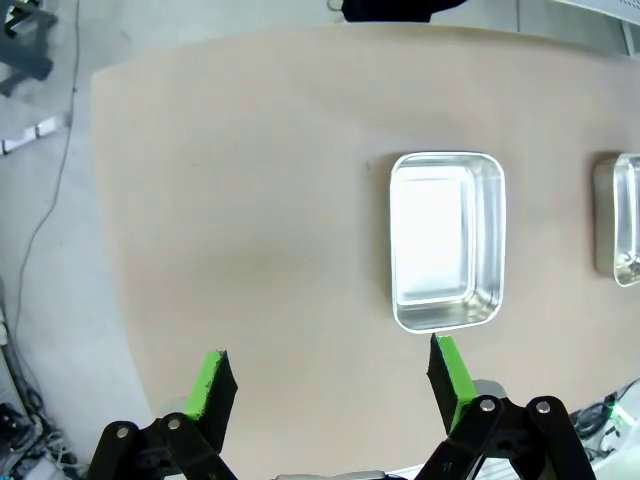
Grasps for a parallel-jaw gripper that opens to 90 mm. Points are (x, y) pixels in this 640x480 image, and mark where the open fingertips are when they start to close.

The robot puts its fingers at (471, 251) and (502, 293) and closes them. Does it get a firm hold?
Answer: Yes

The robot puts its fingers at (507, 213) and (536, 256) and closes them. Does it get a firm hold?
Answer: No

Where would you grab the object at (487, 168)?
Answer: [[467, 219], [507, 195]]

